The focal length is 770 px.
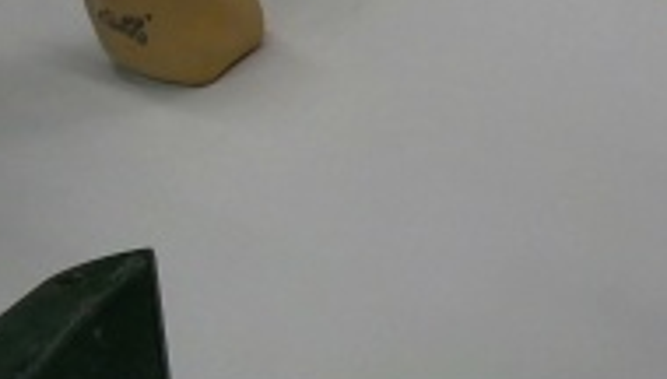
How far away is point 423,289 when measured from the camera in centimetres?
25.6

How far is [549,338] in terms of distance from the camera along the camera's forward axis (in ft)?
0.756

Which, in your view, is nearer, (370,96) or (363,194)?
(363,194)

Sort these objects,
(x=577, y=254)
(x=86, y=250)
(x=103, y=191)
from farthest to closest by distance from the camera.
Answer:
(x=103, y=191)
(x=86, y=250)
(x=577, y=254)

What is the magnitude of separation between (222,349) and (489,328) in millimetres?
87

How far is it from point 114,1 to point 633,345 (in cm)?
27.2

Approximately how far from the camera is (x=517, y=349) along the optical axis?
23.0 cm

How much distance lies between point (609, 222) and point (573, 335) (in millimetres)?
54

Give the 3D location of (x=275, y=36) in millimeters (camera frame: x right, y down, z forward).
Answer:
(-28, -79, 411)

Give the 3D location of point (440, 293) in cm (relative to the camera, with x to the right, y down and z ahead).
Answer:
(3.7, 3.5, 25.4)

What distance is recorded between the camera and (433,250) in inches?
10.63

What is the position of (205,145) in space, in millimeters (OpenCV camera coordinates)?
(-54, -19, 345)

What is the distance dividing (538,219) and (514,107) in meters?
0.073

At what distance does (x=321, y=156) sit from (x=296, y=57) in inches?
3.35

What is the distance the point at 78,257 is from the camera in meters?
0.301

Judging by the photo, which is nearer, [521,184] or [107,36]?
[521,184]

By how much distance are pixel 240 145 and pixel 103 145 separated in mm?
64

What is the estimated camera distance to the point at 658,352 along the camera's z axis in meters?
0.219

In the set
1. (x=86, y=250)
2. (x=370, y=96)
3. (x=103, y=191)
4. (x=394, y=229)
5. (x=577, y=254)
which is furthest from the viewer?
(x=370, y=96)

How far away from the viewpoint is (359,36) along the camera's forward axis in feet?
1.303

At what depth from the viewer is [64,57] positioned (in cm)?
43.1

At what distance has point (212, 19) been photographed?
370 millimetres

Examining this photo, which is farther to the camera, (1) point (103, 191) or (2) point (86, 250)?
(1) point (103, 191)
